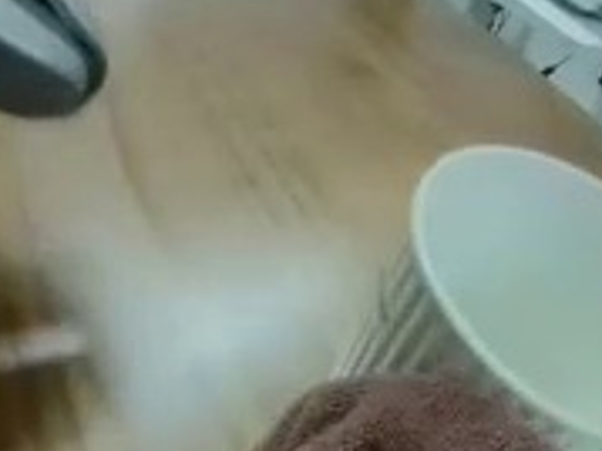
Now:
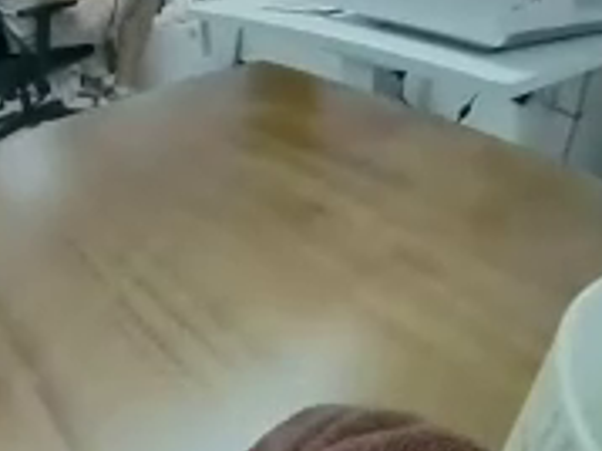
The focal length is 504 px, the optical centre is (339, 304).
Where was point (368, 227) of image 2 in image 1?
[412, 104]
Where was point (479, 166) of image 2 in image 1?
[525, 97]
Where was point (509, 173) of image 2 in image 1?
[548, 112]
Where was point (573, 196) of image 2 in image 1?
[593, 149]
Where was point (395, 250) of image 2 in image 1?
[426, 127]
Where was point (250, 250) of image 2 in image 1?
[311, 86]
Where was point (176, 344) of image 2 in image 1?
[231, 128]
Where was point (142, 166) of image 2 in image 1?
out of view
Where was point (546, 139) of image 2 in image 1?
out of view
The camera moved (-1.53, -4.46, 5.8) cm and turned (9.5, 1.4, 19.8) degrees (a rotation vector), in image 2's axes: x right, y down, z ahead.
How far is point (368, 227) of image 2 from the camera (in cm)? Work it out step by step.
Same point in image 1: (412, 104)
Lens distortion: too large to triangulate
Depth ≈ 30.0 cm
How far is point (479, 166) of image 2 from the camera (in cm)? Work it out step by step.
Same point in image 1: (525, 97)
Lens distortion: too large to triangulate
Depth ≈ 36.6 cm
